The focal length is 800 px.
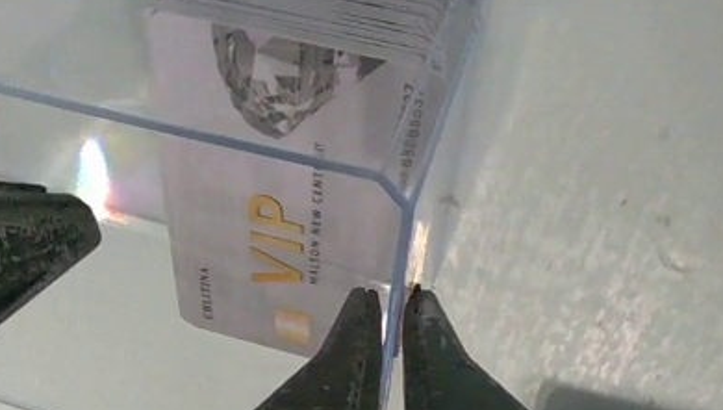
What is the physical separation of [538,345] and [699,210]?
61 mm

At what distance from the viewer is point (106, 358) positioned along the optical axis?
27.8 centimetres

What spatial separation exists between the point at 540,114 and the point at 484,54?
0.058ft

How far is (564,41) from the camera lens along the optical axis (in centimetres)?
15.5

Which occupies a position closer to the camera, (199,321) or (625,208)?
(625,208)

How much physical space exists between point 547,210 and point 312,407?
0.11 meters

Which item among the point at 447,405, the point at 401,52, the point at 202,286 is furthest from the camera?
the point at 202,286

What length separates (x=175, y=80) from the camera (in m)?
0.15

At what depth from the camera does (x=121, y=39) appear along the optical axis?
0.19m

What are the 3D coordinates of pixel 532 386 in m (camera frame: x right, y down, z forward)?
(0.049, 0.052, 0.223)

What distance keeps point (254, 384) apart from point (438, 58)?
0.15 metres

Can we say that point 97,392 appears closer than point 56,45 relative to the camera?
No

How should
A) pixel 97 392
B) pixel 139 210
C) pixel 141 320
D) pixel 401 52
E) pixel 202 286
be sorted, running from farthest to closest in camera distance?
1. pixel 97 392
2. pixel 141 320
3. pixel 139 210
4. pixel 202 286
5. pixel 401 52

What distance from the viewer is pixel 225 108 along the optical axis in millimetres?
152

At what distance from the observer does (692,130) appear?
15.9 centimetres

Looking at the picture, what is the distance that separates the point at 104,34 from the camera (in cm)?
18.8

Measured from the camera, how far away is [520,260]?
0.640 feet

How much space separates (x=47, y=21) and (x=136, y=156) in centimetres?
4.0

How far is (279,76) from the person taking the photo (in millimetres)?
144

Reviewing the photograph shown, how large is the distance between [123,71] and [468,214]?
8.9cm

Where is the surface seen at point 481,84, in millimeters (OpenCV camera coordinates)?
(25, -25, 167)

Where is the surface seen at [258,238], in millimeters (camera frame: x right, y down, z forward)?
(-22, 7, 171)

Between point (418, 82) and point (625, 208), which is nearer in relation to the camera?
point (418, 82)
